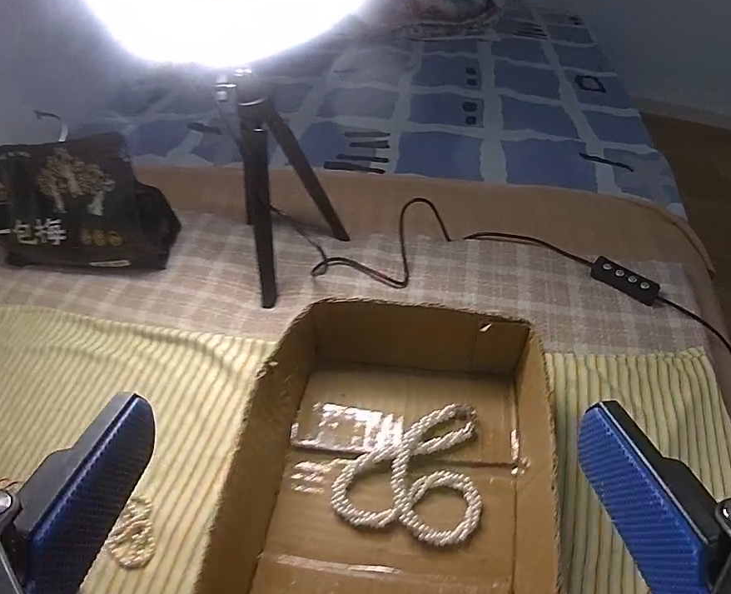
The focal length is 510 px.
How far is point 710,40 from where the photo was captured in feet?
4.041

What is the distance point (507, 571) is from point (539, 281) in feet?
0.880

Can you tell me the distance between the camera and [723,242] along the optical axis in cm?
100.5

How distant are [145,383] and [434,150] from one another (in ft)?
1.538

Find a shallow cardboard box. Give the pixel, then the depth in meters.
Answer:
[242,469], 0.281 meters

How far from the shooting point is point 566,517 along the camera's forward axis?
0.295m

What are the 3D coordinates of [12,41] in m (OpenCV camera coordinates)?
(-0.576, -0.397, 0.607)

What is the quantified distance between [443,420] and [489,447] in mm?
37

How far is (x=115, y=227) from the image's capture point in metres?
0.451

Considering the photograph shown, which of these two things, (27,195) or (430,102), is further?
(430,102)

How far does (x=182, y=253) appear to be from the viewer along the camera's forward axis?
1.657ft

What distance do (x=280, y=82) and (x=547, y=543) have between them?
0.839 m

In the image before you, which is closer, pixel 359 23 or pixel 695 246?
pixel 695 246

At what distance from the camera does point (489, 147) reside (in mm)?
664

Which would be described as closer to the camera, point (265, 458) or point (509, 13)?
point (265, 458)

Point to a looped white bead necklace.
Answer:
(409, 490)

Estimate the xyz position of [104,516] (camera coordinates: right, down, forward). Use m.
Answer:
(-0.050, 0.044, 0.084)

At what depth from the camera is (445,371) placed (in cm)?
38.2

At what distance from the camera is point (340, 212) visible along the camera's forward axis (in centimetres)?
54.3
